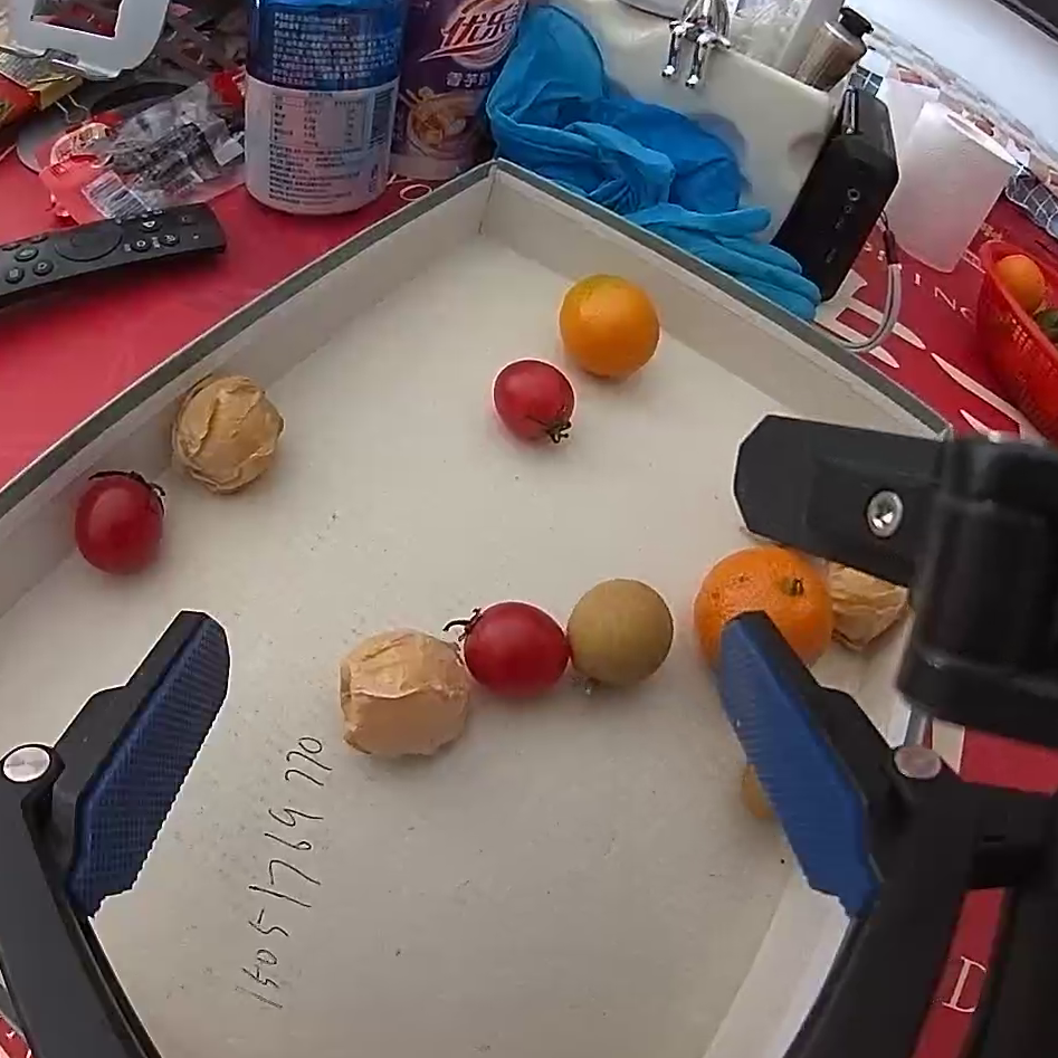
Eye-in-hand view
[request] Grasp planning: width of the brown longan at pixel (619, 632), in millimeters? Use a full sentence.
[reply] The real width of the brown longan at pixel (619, 632) is roughly 25 millimeters.
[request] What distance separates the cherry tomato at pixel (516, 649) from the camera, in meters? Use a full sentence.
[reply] The z-distance from the camera to the cherry tomato at pixel (516, 649) is 0.148 meters.
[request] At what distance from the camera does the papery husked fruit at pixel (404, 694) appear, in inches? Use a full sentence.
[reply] Measured from the camera, the papery husked fruit at pixel (404, 694) is 5.1 inches away.
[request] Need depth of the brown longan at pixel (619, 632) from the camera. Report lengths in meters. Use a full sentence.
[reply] The brown longan at pixel (619, 632) sits 0.148 meters from the camera.
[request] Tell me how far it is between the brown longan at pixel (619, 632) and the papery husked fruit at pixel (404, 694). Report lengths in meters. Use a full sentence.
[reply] Taking depth into account, the brown longan at pixel (619, 632) and the papery husked fruit at pixel (404, 694) are 0.051 meters apart.
